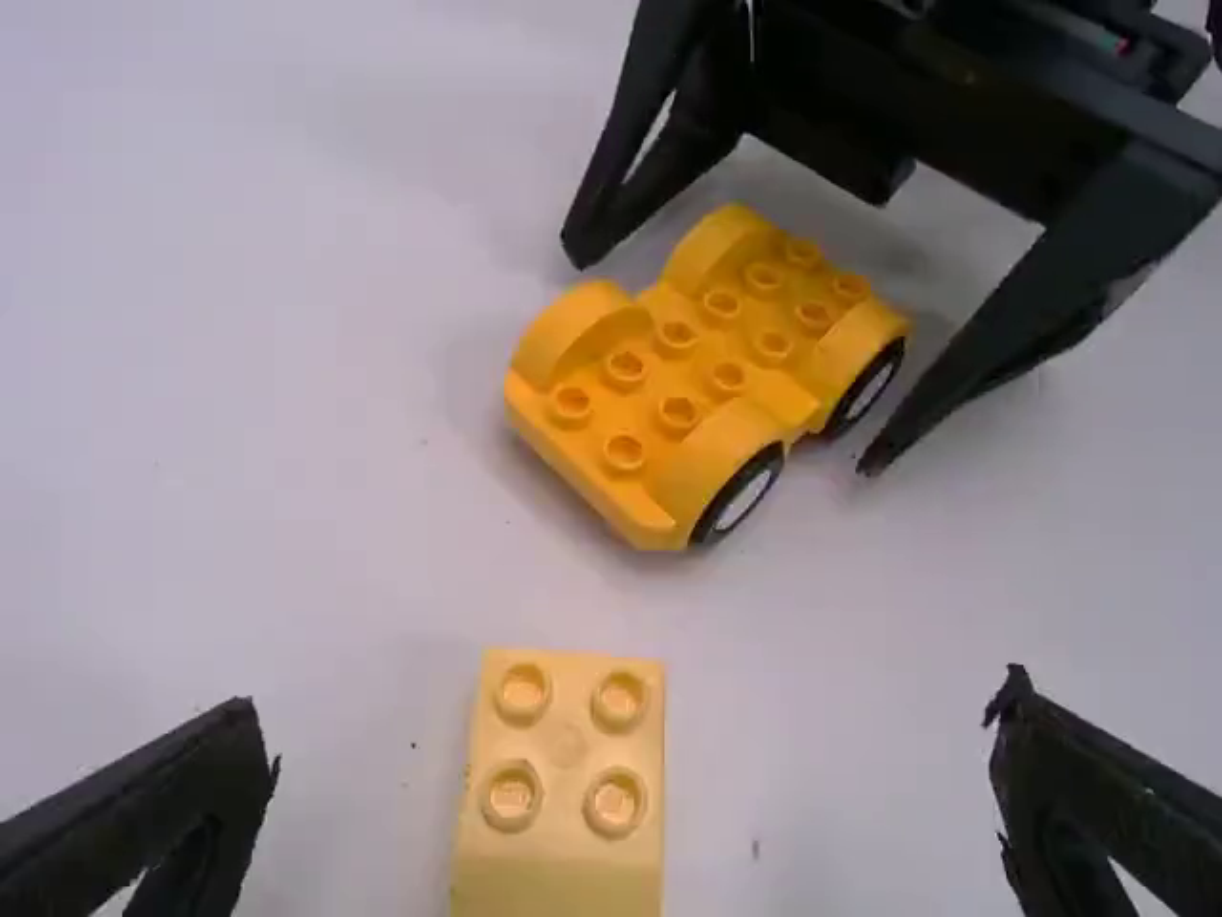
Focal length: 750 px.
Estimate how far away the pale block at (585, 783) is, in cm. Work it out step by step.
True span ≈ 3.1 cm
Opposite edges: (464, 783), (663, 783)
Span in pixels = 663 - 464 = 199 px
Depth = focal length · true span / span in pixels = 750 · 3.1 / 199 = 11.7 cm
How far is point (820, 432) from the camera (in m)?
0.190
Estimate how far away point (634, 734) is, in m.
0.123
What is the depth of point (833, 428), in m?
0.181
